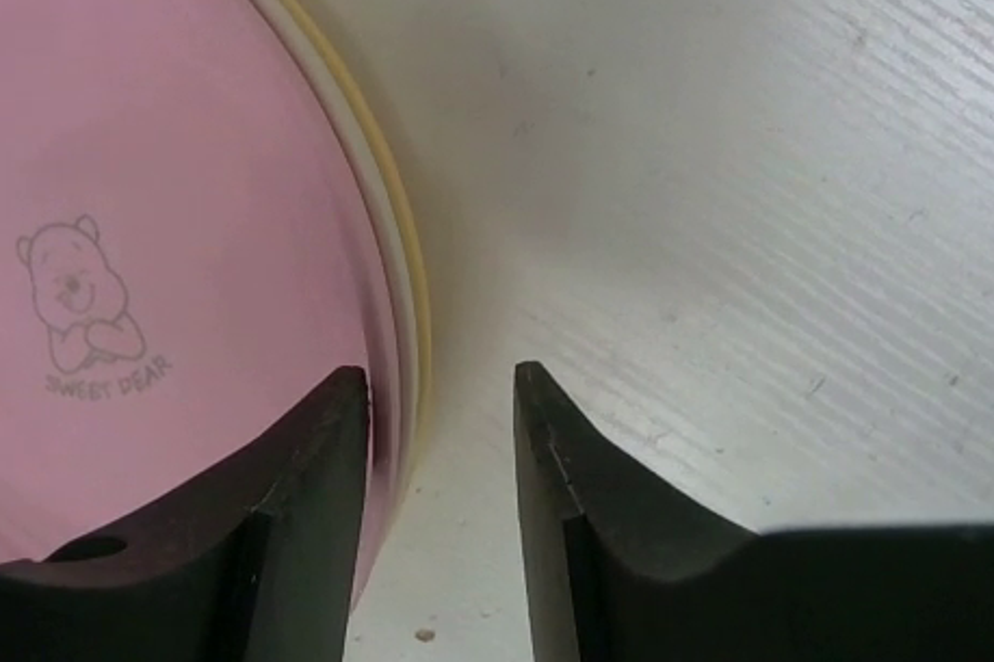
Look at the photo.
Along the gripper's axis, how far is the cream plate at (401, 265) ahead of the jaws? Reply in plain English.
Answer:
In the pointing direction, the distance still to close between the jaws and the cream plate at (401, 265) is 45 mm.
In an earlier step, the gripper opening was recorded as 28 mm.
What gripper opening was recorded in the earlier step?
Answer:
The recorded gripper opening was 28 mm.
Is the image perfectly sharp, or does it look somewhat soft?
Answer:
The image looks somewhat soft, with fine details a little blurred.
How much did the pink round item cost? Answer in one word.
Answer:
Unknown
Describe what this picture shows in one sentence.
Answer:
A dark two-fingered gripper is positioned at the edge of a stack of round, plate-like items, with a pink one printed with a cartoon bear on top, resting on a pale, scuffed surface.
